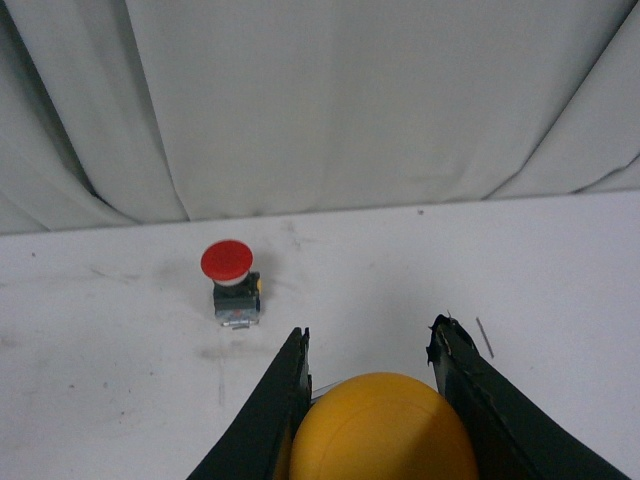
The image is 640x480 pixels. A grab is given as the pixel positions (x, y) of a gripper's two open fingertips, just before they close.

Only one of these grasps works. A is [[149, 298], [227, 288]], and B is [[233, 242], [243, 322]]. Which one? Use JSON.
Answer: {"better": "B", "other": "finger_hits_object"}

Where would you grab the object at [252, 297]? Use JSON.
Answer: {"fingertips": [[194, 284], [270, 276]]}

